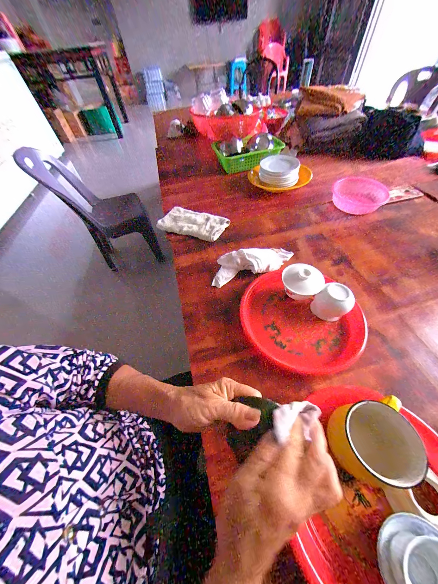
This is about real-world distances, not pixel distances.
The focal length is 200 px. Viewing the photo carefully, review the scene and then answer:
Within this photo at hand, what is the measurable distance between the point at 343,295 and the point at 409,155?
0.92 m

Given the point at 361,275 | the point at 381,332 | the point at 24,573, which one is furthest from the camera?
the point at 361,275

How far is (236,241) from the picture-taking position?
63.6 centimetres

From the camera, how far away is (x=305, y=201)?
712 mm

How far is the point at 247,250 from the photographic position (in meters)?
0.53

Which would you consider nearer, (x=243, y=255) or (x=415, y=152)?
(x=243, y=255)

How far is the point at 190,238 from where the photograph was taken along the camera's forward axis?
2.140 feet

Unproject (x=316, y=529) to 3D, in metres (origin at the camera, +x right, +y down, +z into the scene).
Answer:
(0.130, 0.315, 0.264)

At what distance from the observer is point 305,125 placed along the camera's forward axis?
96.0 cm

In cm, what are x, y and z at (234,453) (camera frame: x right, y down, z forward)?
(1.7, 17.7, 21.8)

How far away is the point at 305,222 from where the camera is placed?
649 millimetres

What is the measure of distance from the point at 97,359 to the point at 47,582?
207mm

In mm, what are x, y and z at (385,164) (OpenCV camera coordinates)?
(711, -542, 849)

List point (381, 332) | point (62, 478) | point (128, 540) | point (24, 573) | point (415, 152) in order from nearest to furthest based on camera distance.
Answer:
1. point (24, 573)
2. point (62, 478)
3. point (128, 540)
4. point (381, 332)
5. point (415, 152)

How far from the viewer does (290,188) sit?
2.498ft

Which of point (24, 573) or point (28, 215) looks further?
point (28, 215)

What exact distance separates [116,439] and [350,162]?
1.22 meters

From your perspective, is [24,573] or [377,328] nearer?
[24,573]

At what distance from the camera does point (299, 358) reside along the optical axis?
39.3cm

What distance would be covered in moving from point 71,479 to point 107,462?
52 millimetres

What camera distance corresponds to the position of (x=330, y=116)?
0.90 metres

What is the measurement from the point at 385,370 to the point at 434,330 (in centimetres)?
15.4

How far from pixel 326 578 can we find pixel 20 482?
1.146ft
